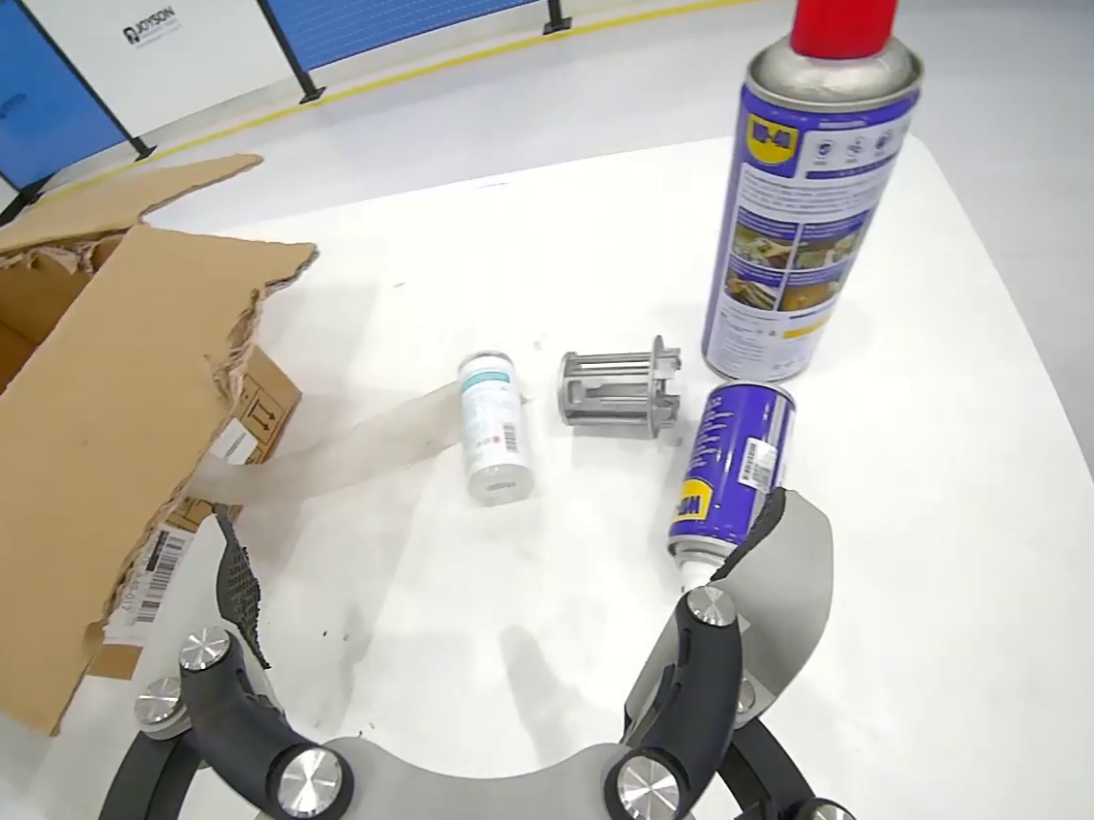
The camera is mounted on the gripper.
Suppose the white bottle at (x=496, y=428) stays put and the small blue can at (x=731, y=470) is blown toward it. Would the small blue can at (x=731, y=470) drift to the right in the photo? no
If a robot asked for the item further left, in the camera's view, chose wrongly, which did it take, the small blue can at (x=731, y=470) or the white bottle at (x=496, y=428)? the small blue can
